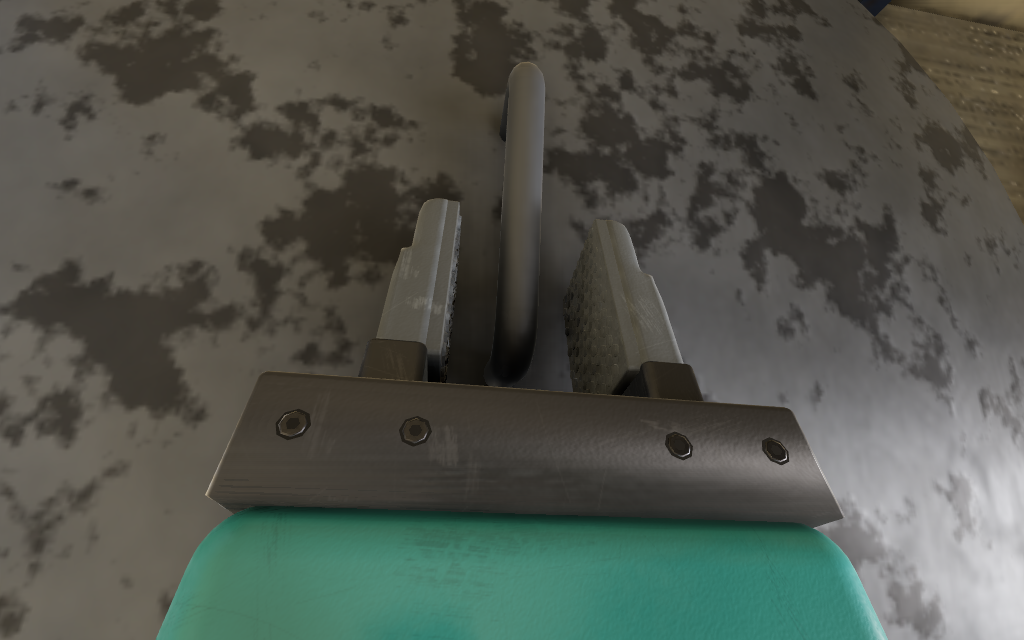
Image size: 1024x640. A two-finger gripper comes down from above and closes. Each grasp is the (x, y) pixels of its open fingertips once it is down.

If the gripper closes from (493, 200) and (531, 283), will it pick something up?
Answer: No

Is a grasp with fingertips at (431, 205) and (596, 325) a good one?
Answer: Yes

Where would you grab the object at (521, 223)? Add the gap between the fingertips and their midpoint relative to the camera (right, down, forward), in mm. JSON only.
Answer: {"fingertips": [[463, 236], [559, 245]], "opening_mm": 34, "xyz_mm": [0, -28, 144]}

